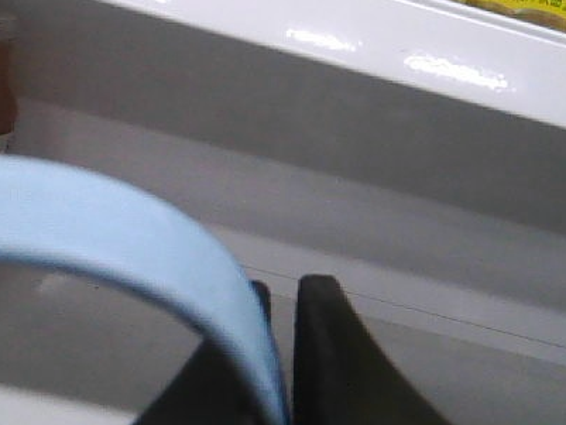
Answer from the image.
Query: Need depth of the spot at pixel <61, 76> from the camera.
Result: Its depth is about 24.0 inches.
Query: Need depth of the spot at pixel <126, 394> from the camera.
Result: Its depth is about 19.5 inches.
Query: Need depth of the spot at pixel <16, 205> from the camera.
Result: Its depth is about 3.4 inches.
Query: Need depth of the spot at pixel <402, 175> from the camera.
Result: Its depth is about 25.2 inches.
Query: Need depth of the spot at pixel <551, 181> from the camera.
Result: Its depth is about 25.1 inches.
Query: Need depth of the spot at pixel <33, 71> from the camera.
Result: Its depth is about 23.8 inches.
